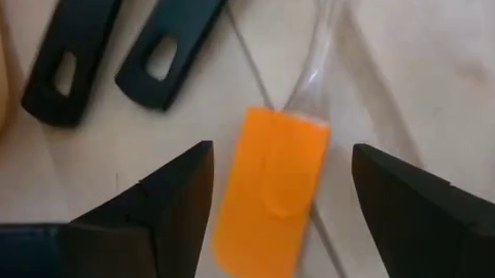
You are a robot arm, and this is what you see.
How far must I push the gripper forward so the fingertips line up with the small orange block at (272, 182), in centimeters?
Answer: 1.1 cm.
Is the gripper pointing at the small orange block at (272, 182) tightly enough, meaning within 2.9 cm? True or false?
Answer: True.
